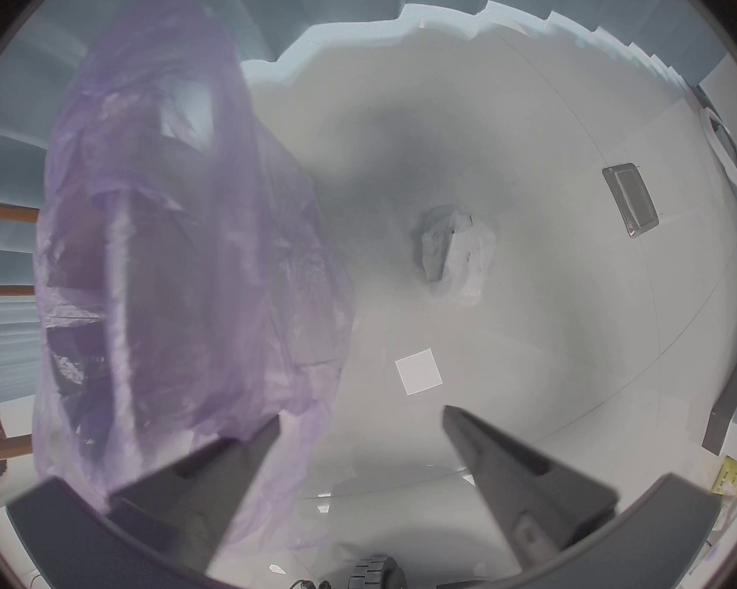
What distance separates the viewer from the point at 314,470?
27.6cm

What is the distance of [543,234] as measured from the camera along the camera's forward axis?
242 mm

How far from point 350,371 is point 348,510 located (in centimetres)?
24.8

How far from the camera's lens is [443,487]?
247 mm

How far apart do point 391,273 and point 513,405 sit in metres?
0.235

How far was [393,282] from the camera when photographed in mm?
272

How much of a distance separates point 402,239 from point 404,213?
0.035 metres

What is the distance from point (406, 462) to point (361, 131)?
0.471m

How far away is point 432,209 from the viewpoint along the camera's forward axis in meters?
0.264

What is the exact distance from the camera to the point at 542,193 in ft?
0.796

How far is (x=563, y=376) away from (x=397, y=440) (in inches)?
9.57

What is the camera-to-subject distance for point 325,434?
277mm

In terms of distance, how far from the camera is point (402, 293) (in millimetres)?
270

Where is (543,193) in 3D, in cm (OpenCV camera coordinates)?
(23.7, -14.0, 24.2)

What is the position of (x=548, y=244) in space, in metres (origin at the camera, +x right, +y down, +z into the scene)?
(0.235, -0.067, 0.241)

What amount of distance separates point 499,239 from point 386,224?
0.473 ft

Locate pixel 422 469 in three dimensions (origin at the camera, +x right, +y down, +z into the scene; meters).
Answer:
(0.076, 0.242, 0.254)

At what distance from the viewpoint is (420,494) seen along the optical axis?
25.2 centimetres
